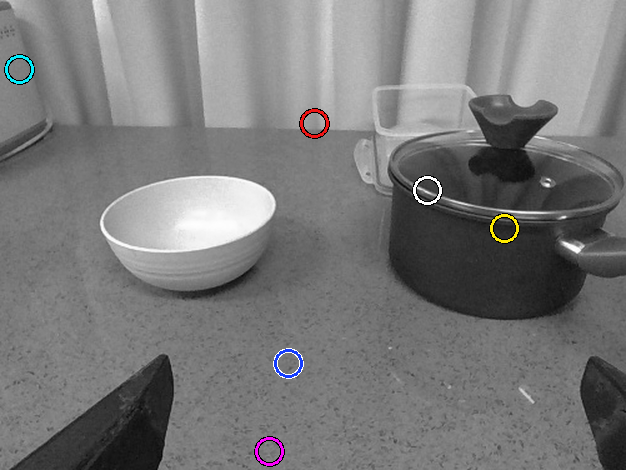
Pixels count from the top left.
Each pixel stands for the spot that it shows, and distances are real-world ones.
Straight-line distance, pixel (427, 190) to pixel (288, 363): 6in.
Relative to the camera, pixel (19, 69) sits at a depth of 28in.
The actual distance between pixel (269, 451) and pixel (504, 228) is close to 8in.
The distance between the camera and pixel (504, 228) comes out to 12in.
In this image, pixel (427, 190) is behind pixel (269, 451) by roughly 3in.
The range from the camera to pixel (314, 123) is 32in.
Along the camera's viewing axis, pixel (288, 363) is 13in out.
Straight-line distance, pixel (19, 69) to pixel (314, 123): 17in.
